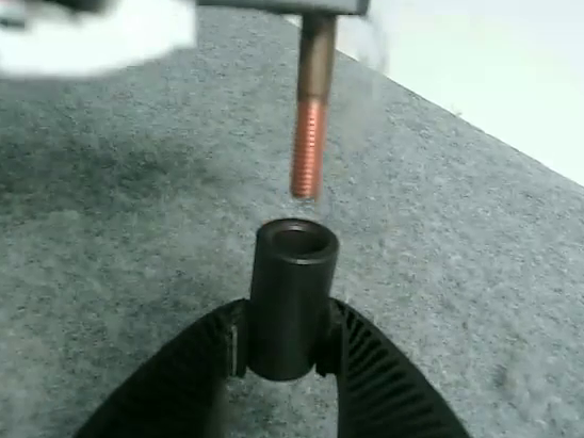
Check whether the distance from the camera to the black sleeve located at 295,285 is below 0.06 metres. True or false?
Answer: False
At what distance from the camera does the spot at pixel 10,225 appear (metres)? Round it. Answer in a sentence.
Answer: The spot at pixel 10,225 is at a depth of 0.24 metres.
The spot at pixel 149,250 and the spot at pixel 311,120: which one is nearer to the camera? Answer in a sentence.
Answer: Between the spot at pixel 149,250 and the spot at pixel 311,120, the one closer to the camera is the spot at pixel 311,120.
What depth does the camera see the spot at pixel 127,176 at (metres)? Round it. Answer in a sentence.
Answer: The depth of the spot at pixel 127,176 is 0.29 metres.
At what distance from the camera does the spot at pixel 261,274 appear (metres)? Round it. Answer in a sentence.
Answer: The range from the camera to the spot at pixel 261,274 is 0.11 metres.
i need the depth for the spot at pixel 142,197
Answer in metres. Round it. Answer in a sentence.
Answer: From the viewpoint of this photo, the spot at pixel 142,197 is 0.28 metres away.
